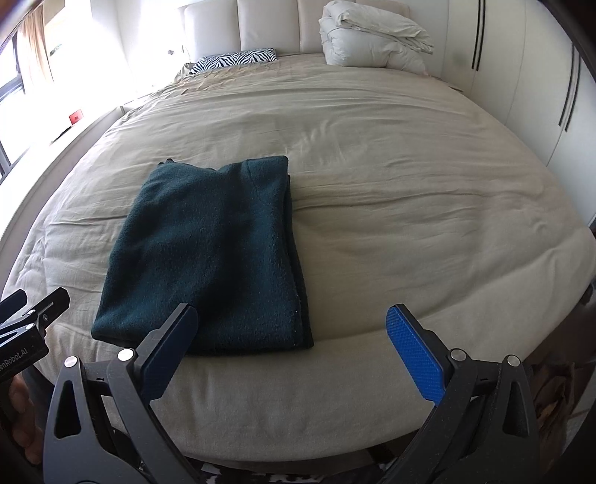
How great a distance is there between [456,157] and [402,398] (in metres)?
0.538

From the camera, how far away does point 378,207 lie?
13.26 inches

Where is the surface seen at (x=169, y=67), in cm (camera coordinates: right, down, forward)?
(-113.0, -158.8, 142.7)

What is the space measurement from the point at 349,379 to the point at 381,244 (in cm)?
17.9

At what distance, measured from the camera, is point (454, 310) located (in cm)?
23.3

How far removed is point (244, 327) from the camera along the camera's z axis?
0.194 metres

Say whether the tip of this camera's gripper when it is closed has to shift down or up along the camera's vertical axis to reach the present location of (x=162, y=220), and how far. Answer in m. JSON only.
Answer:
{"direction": "up", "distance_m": 0.063}

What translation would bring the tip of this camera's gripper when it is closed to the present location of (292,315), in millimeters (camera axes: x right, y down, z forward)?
(-2, 29, 68)

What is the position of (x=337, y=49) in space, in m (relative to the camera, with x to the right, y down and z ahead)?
(0.247, -1.086, 0.955)

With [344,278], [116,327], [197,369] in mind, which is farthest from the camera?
[344,278]

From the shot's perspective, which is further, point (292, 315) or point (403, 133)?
point (403, 133)

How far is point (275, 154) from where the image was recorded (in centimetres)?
43.2

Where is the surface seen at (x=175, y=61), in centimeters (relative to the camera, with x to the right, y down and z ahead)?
(-105.6, -161.0, 139.9)

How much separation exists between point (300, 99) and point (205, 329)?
0.693 m

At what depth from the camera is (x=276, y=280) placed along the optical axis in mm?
218

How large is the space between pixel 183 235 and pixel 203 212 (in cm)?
3.7

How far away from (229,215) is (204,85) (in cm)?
106.8

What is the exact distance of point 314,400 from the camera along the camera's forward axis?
0.190 m

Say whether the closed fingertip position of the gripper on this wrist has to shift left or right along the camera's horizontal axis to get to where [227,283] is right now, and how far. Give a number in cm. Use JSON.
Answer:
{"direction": "left", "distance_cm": 6.5}

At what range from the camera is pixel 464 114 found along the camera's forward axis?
0.630 meters

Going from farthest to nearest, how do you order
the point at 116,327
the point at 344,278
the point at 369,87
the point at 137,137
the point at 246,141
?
the point at 369,87
the point at 137,137
the point at 246,141
the point at 344,278
the point at 116,327

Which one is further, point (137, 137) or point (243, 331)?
point (137, 137)

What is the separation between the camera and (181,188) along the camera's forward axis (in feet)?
0.910

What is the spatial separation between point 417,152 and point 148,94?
197.8 cm

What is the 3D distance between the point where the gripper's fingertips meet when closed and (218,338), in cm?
10.5

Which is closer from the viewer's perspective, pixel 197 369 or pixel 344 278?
pixel 197 369

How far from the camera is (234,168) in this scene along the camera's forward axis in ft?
1.012
